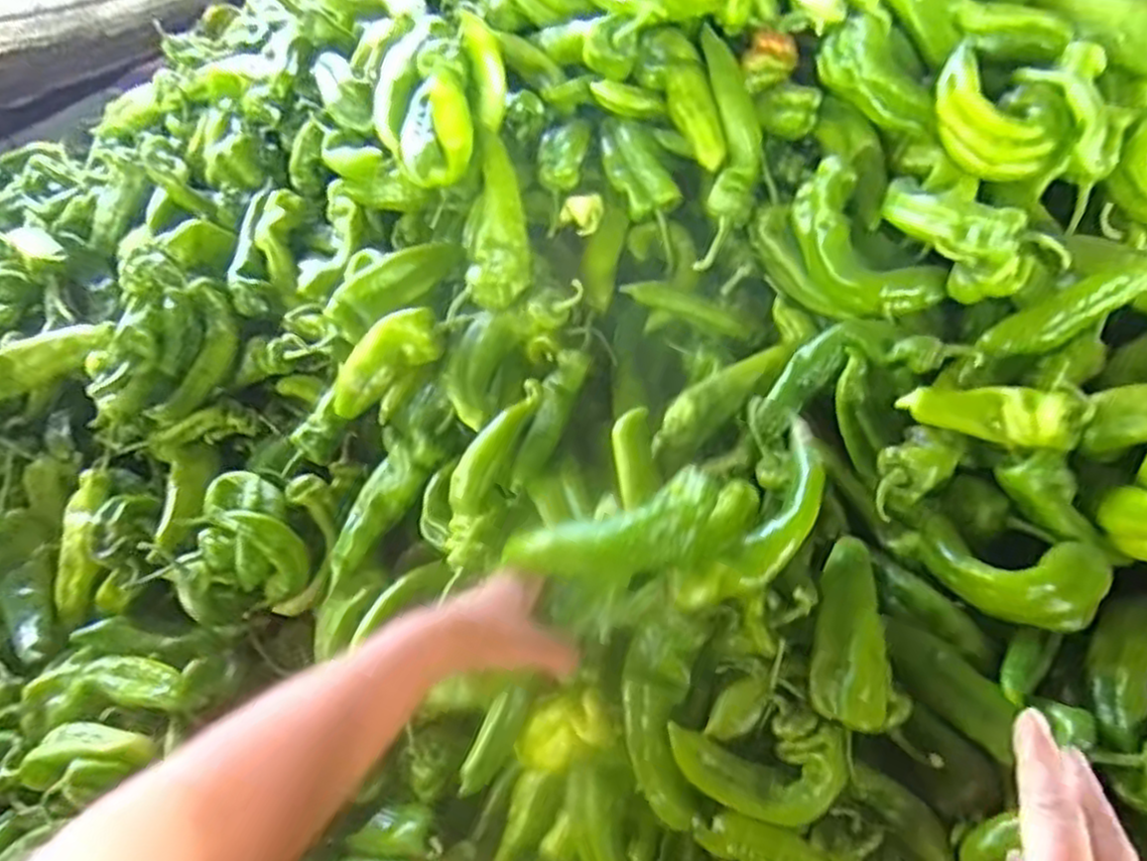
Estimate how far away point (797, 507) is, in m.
0.54
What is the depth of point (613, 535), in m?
0.52
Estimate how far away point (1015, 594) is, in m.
0.53
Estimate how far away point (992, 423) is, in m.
0.55
